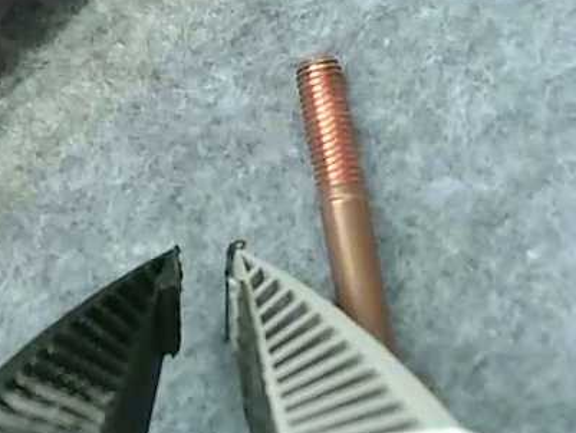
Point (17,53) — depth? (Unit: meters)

It's roughly 0.133 m from the lens.

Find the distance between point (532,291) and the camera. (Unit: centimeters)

I'd say 14.1 cm.

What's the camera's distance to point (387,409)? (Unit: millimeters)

90 mm from the camera.

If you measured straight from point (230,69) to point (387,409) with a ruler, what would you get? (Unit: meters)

0.078 m

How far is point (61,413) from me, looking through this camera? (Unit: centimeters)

8.7 cm, roughly.

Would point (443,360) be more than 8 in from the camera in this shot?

no

